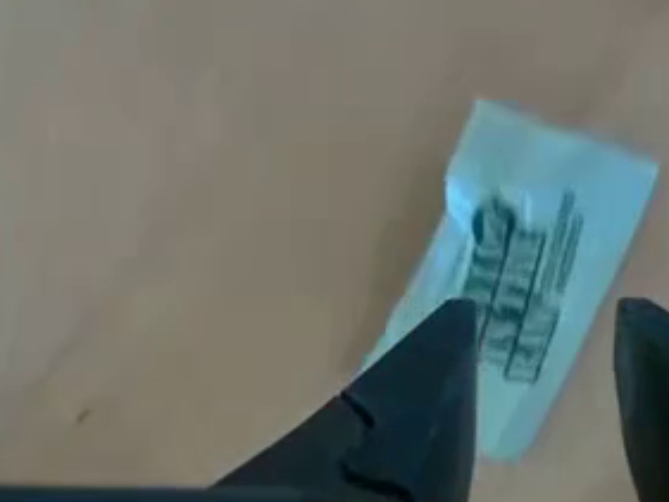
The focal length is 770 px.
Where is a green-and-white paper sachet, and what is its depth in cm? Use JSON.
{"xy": [546, 191], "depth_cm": 13.7}
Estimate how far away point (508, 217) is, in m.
0.138
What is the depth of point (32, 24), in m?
0.139
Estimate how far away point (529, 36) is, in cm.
13.2
